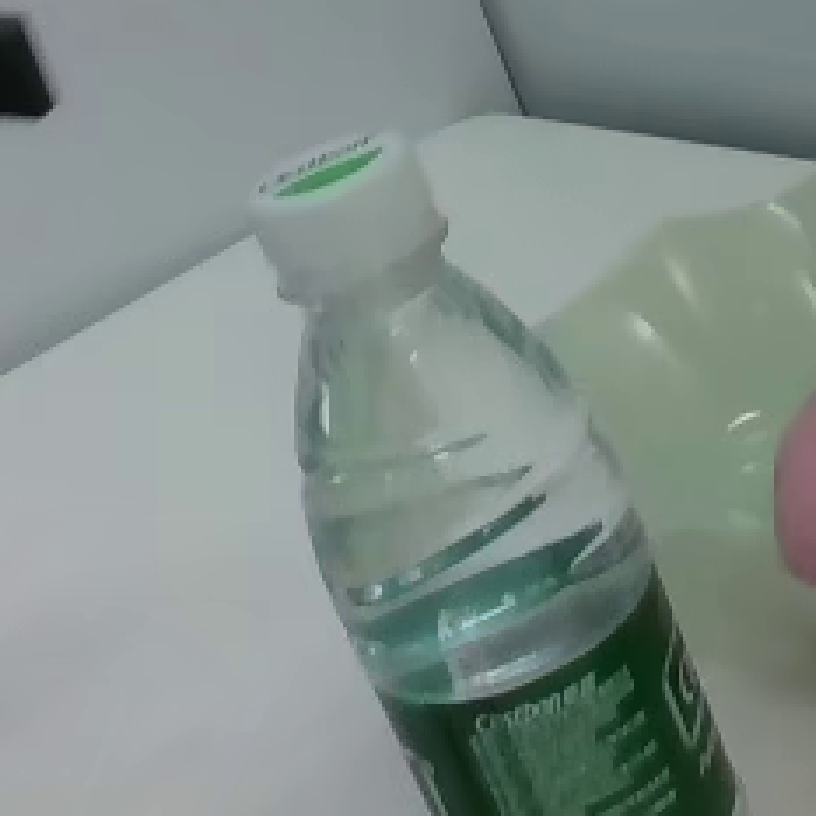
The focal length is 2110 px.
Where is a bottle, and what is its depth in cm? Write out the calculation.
Pixel: (481, 551)
Edge pixels: (351, 637), (637, 523)
Size in the image = sqrt((637 - 351)^2 + (637 - 523)^2) = 308 px
Physical size: about 5.7 cm
Distance = focal length * physical size / size in the image = 2110 * 5.7 / 308 = 39.0 cm
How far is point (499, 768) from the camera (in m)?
0.390
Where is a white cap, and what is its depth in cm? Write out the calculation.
Pixel: (341, 208)
Edge pixels: (265, 245), (426, 176)
Size in the image = sqrt((426 - 265)^2 + (245 - 176)^2) = 175 px
Physical size: about 3.0 cm
Distance = focal length * physical size / size in the image = 2110 * 3.0 / 175 = 36.2 cm
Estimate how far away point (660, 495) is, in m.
0.568
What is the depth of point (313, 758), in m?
0.542
